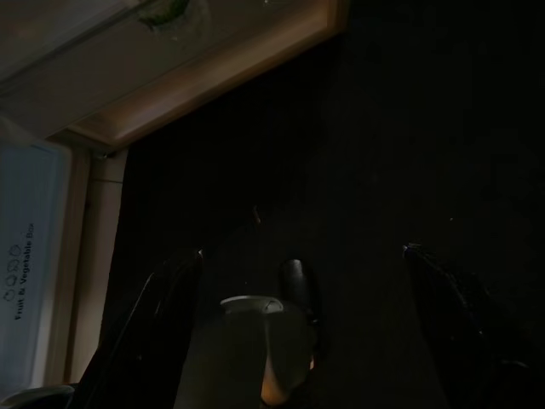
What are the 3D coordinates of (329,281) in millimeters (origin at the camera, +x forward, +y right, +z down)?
(608, 100, 143)

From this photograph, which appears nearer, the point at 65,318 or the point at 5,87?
the point at 5,87

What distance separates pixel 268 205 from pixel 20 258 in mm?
457

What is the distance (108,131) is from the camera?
64.4 centimetres

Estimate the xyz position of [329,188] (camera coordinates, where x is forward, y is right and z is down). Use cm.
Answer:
(63.3, 10.6, -2.2)

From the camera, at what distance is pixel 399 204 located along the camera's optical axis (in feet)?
1.976

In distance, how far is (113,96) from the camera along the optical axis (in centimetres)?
36.7

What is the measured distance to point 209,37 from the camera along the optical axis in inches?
13.66

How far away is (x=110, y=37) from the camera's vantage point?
0.324 metres

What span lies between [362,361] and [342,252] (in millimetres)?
187

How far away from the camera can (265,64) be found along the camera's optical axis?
0.649 meters

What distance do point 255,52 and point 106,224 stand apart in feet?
1.532

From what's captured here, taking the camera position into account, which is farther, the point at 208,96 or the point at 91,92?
the point at 208,96

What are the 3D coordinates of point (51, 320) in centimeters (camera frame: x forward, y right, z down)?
(58.2, -37.8, 20.5)

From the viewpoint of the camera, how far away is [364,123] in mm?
628

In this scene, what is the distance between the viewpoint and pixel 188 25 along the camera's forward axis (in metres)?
0.322

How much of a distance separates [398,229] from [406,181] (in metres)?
0.087

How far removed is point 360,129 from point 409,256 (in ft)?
1.842

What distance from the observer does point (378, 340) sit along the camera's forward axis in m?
0.584

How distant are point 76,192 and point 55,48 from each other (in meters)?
0.420

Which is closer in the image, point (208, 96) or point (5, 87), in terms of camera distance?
point (5, 87)
